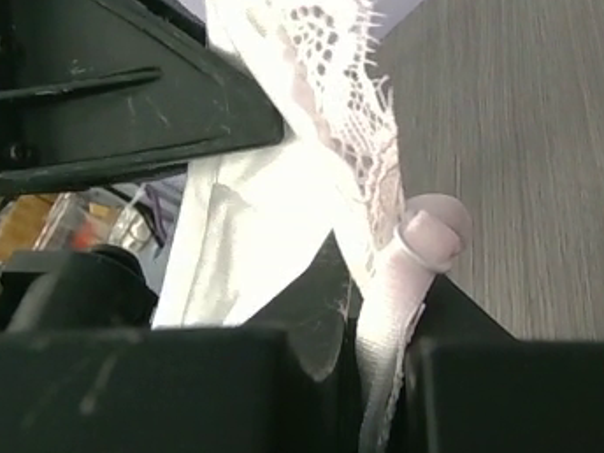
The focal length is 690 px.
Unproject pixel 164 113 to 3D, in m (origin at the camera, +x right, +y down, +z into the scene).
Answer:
(-0.034, -0.028, 0.173)

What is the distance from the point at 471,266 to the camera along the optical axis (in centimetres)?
31.4

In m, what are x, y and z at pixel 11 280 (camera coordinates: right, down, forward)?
(-0.155, 0.027, 0.399)

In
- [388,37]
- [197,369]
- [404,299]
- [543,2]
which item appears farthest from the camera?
[388,37]

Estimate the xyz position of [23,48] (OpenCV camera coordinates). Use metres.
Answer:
(-0.075, -0.048, 0.192)

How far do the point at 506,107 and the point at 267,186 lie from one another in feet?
0.721

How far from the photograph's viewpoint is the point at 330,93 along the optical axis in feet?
0.358

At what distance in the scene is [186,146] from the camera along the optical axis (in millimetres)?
171

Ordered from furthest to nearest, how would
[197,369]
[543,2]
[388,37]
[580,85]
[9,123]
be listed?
[388,37] > [543,2] > [580,85] > [9,123] > [197,369]

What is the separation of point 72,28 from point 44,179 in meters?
0.040

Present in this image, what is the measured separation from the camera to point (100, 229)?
77.8 cm

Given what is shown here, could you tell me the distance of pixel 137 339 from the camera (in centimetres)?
3.7

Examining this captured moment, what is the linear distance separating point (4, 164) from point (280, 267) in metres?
0.080

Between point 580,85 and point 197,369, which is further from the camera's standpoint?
point 580,85

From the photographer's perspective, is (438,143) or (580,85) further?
(438,143)

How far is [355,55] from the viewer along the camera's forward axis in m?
0.107

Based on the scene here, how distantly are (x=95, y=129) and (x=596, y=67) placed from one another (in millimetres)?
225

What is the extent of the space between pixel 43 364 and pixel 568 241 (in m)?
0.259

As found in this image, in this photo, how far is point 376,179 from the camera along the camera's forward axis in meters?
0.099

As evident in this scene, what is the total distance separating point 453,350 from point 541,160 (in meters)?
0.283

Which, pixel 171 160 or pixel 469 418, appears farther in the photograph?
pixel 171 160

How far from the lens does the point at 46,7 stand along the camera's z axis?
188mm

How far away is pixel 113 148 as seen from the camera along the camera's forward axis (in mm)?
180
